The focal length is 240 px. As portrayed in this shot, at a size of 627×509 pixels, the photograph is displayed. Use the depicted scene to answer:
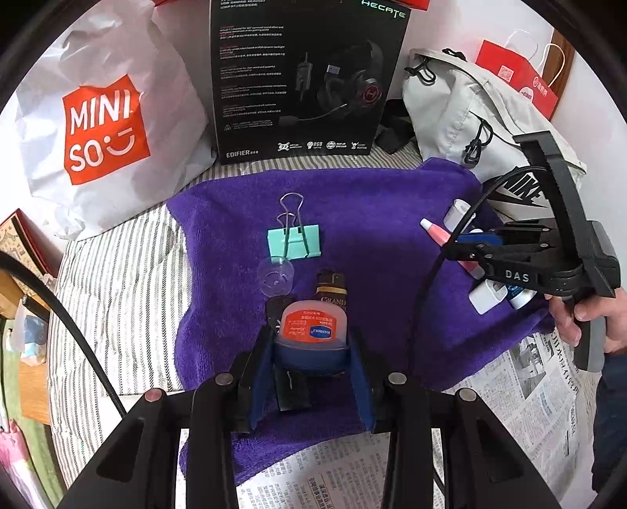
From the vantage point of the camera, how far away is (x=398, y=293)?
192 millimetres

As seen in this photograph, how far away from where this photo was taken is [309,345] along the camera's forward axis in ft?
0.34

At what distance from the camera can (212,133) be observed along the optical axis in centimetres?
23.8

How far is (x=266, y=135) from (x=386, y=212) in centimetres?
16.6

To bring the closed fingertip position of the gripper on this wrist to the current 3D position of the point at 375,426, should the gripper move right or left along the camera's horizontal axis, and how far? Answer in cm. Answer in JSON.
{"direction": "right", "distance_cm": 2.2}

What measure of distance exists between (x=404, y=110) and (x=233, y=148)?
29.1 cm

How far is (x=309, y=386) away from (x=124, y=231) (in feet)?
0.80

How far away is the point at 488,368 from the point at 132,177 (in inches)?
14.58

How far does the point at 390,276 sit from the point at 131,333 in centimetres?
22.7

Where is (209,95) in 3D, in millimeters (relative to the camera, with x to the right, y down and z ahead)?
(-108, -191, 192)

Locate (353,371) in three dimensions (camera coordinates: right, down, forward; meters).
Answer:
(0.019, 0.043, 0.097)

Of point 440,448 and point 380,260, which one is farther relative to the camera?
point 380,260

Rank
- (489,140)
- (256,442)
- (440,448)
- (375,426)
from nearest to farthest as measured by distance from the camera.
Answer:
(375,426)
(256,442)
(440,448)
(489,140)

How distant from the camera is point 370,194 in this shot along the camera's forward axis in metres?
0.24

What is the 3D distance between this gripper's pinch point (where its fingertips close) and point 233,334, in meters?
0.05

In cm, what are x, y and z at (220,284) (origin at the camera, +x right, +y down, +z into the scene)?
(-6.2, 0.9, 15.8)

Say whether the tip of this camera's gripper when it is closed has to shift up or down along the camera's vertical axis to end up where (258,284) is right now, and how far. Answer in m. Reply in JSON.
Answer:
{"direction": "up", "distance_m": 0.026}

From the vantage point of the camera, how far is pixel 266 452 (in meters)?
0.10

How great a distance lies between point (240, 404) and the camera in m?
0.07

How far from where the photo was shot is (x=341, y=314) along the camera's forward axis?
4.57 inches

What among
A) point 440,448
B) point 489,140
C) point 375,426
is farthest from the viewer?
point 489,140

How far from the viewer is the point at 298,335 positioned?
0.11 metres

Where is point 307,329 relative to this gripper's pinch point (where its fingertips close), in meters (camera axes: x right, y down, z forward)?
(-0.001, -0.008, -0.022)

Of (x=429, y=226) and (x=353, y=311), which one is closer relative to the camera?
(x=353, y=311)

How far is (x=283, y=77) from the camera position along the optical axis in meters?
0.19

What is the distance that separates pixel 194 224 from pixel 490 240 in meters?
0.26
